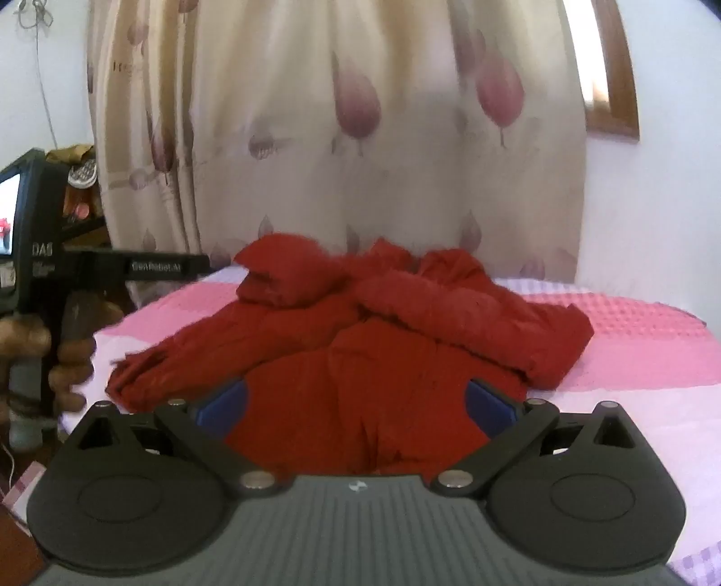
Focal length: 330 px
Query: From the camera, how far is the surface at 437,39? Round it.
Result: 19 inches
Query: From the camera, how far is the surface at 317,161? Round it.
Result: 27 inches
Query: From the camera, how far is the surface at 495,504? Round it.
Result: 2 inches
